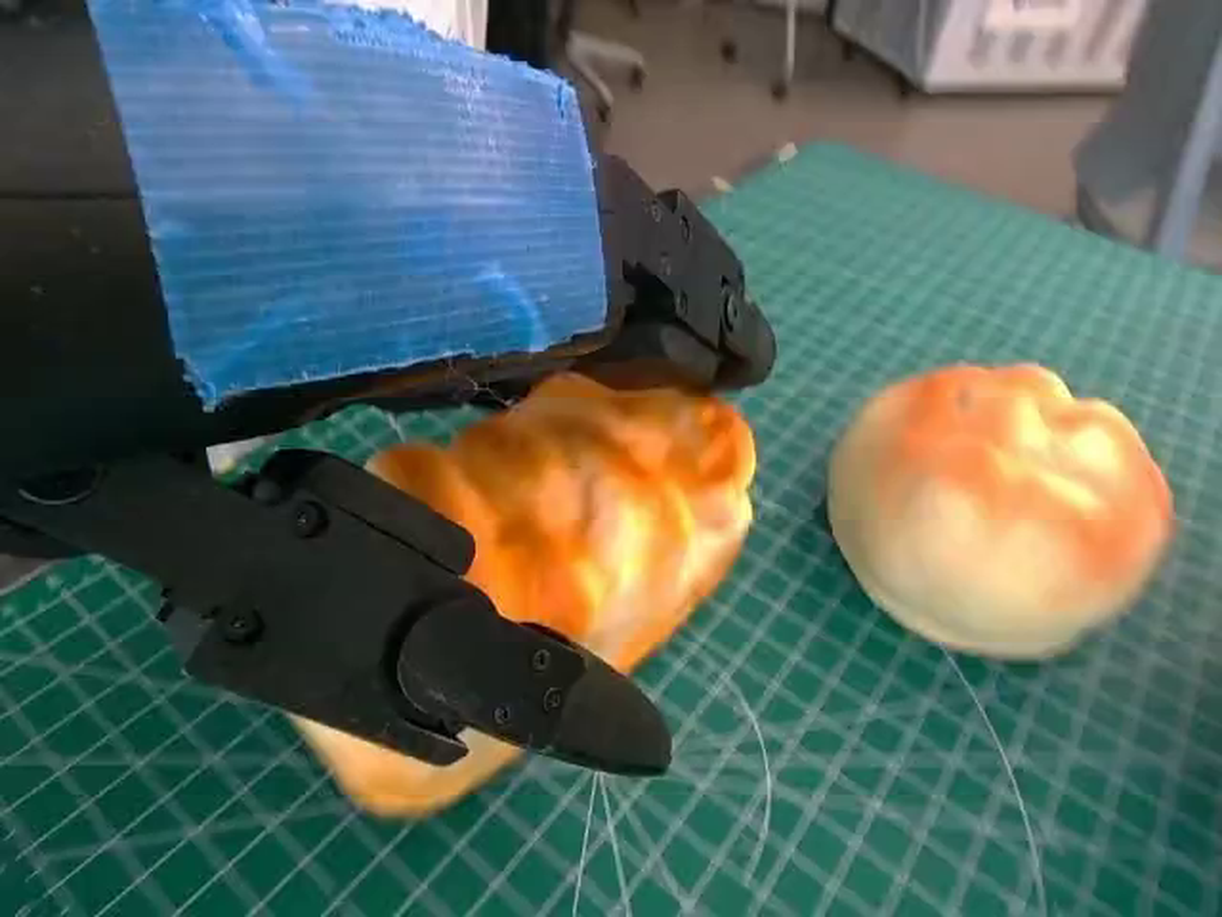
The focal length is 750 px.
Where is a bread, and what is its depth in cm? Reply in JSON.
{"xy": [999, 505], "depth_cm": 15.7}
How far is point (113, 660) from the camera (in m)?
0.160
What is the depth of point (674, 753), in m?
0.155
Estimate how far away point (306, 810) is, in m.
0.141
